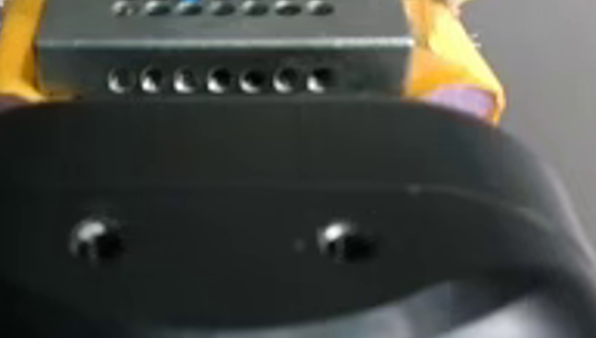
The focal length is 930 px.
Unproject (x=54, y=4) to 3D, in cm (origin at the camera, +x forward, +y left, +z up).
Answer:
(14.6, 3.9, 2.6)

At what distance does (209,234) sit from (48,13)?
69 millimetres

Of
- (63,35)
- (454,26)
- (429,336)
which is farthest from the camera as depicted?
(454,26)

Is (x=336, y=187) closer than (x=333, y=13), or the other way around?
(x=336, y=187)

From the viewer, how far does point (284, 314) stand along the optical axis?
8.3 centimetres

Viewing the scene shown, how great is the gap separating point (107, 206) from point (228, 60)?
0.053m

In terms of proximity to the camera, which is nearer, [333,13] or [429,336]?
[429,336]

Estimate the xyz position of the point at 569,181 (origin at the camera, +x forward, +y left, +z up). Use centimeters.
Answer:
(34.1, -9.4, -0.5)

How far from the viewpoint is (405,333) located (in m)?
0.084

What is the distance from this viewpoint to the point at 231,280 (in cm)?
8.6

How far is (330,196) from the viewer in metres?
0.096

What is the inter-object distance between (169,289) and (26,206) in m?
0.019

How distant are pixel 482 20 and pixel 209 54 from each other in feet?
0.622

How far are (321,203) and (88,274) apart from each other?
0.082ft

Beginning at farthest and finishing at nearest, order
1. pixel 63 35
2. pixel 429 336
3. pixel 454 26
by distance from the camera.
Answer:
pixel 454 26 > pixel 63 35 > pixel 429 336

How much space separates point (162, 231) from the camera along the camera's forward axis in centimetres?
9.0

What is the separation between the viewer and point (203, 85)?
0.145 m

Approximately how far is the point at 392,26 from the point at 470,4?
0.174 metres

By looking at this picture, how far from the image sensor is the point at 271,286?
0.280 ft

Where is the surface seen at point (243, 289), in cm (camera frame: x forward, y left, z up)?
(8.5, 0.5, -1.1)

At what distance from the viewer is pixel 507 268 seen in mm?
91

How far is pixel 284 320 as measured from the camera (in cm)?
8.2

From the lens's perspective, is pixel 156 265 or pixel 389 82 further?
pixel 389 82
